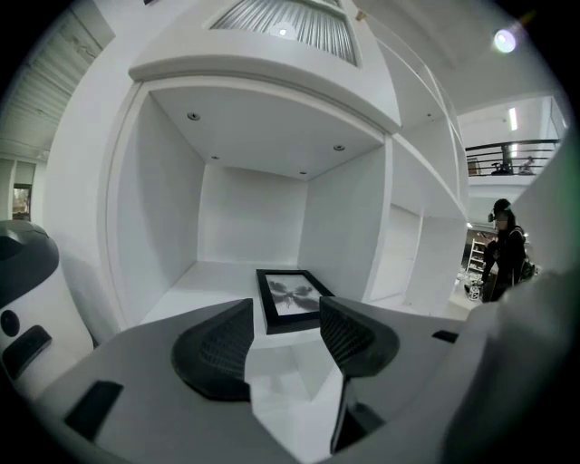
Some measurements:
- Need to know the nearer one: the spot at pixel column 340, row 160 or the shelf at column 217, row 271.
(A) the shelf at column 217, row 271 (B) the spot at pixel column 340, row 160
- (B) the spot at pixel column 340, row 160
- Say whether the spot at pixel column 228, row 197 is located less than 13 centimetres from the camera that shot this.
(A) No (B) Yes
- (A) No
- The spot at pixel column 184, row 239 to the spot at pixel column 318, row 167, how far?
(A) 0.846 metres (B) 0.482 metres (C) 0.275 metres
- (C) 0.275 metres
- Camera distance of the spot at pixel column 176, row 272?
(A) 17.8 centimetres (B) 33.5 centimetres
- (A) 17.8 centimetres
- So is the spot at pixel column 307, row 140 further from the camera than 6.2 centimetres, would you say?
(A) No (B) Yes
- (B) Yes
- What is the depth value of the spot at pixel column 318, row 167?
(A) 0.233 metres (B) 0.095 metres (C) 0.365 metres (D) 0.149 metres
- (A) 0.233 metres
